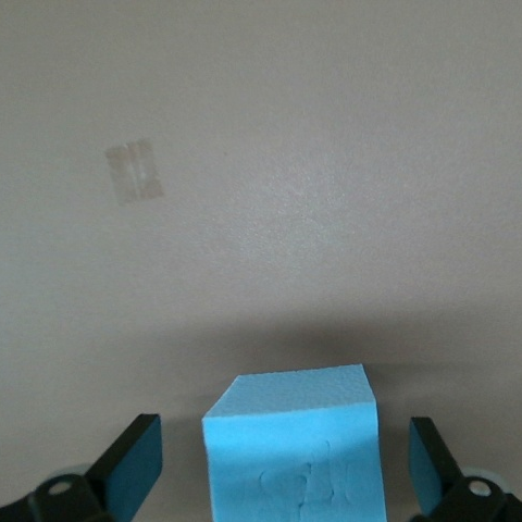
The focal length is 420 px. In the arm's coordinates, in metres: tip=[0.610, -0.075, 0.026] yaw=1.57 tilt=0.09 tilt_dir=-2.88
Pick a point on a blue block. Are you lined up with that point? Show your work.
Blue block: at (294, 452)
Going straight down, the gripper lands at: (286, 425)
Offset right in the image ≈ 0.005 m
Offset up in the image ≈ 0.004 m
Image right, in the arm's axes = (cos(yaw), sin(yaw)) = (cos(1.57), sin(1.57)) = (0.001, 1.000)
Image up, in the arm's axes = (-sin(yaw), cos(yaw)) = (-1.000, 0.001)
Move = offset right × image right + offset up × image up = 0.005 × (0.001, 1.000) + 0.004 × (-1.000, 0.001) = (-0.004, 0.005) m
Target = tip + move = (0.610, -0.075) + (-0.004, 0.005) = (0.606, -0.070) m
Length of the move = √((-0.004)² + 0.005²) = 0.006 m
Lined up (within 0.02 m)? 0.006 < 0.02, so yes
